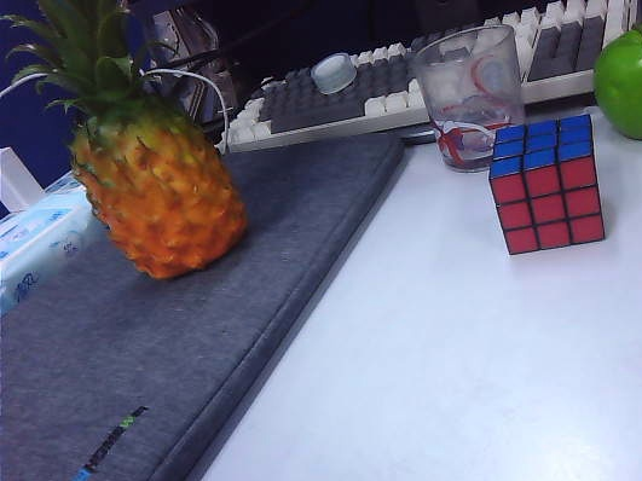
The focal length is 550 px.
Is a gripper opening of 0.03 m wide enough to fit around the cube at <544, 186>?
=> nope
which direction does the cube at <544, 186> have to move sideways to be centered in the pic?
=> left
